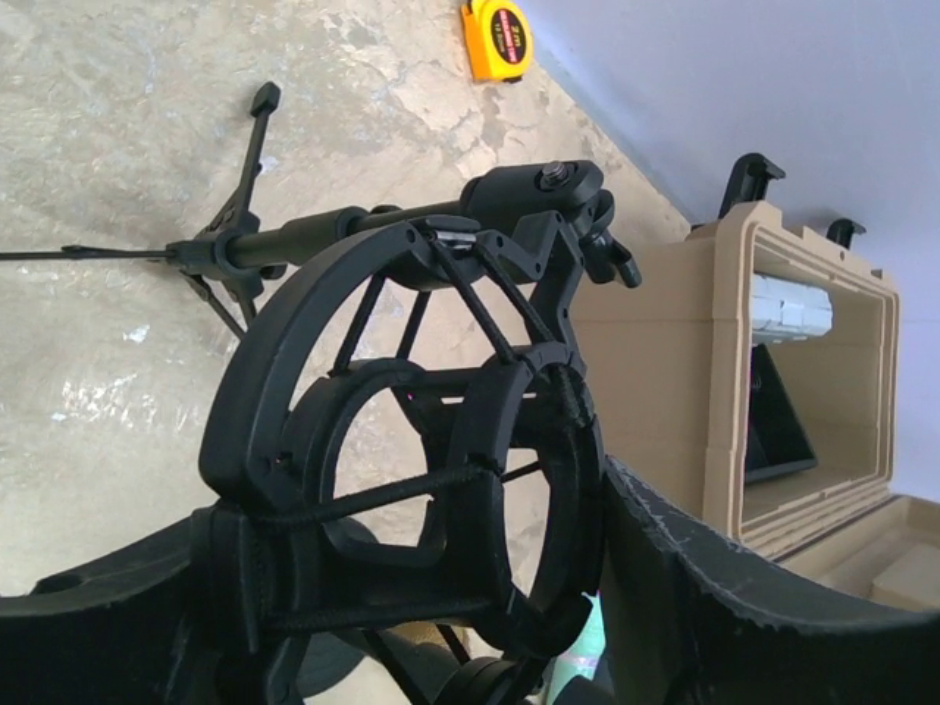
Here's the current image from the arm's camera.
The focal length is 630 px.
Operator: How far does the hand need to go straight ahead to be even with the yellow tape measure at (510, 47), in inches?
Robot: 16.2 in in the pointing direction.
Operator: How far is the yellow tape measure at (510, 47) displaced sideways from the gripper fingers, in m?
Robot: 0.020 m to the right, more or less.
